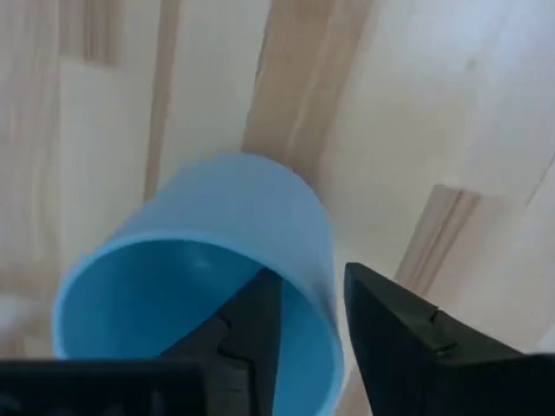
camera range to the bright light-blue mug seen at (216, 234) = 3.4 in.
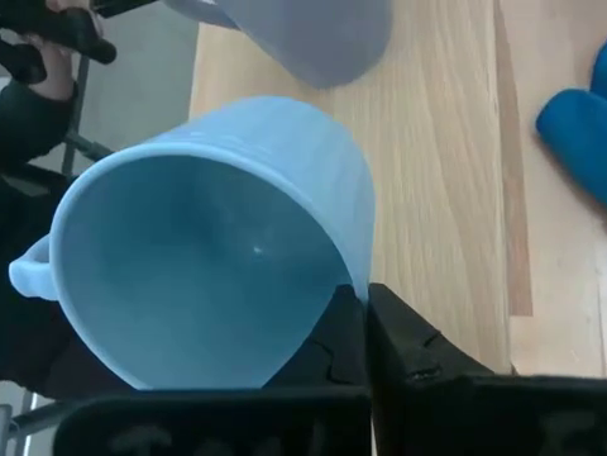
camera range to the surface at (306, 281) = 6.3 in.
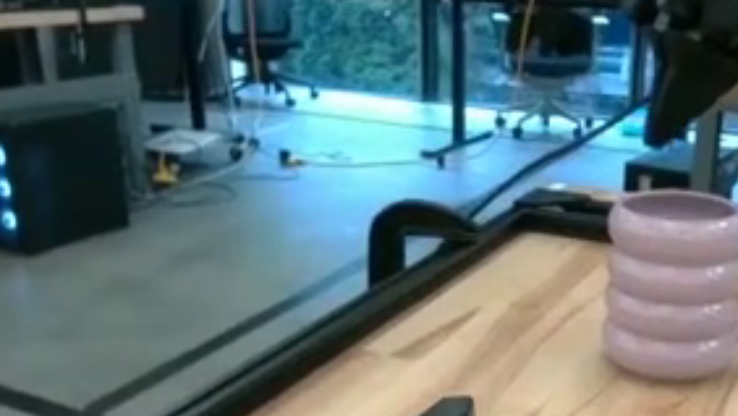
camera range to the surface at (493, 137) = 187.6 in.
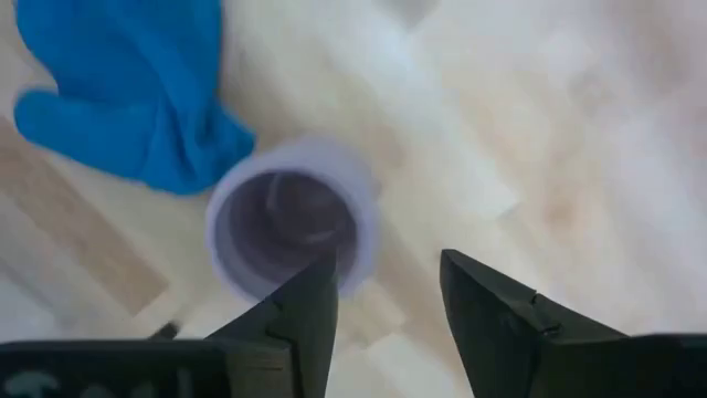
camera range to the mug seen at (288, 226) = 9.9 in.
